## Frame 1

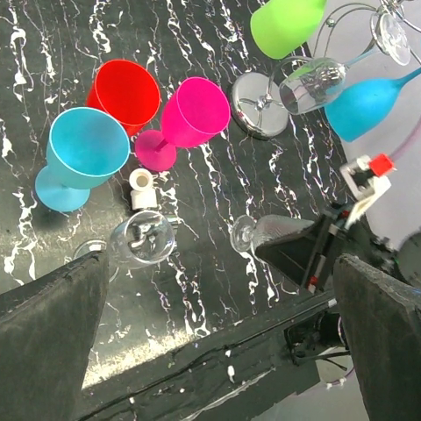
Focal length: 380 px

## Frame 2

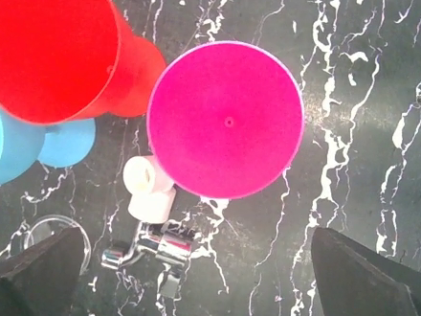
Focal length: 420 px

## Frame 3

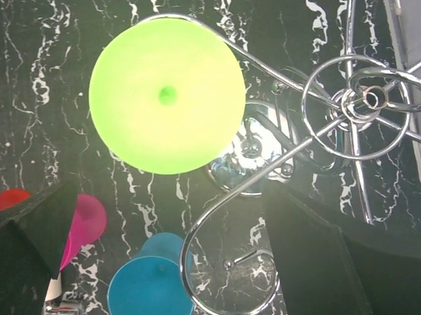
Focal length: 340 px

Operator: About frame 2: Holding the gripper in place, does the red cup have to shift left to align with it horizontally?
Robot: No
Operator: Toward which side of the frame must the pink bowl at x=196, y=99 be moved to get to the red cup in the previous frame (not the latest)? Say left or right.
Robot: left
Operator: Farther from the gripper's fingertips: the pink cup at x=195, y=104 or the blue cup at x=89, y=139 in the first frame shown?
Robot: pink cup
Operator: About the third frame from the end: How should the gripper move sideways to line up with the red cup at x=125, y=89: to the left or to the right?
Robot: left
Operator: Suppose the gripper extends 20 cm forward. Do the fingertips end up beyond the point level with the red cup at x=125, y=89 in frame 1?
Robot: No
